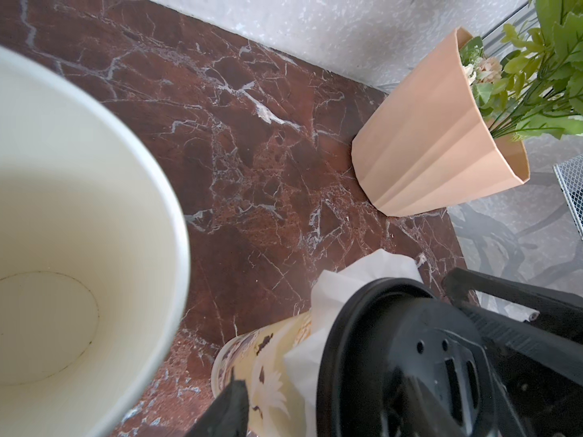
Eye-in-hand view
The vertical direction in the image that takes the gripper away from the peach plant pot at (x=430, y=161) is down.
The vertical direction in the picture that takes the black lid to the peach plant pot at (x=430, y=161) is up.
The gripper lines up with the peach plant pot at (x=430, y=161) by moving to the right.
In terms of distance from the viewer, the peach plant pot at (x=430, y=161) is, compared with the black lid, farther.
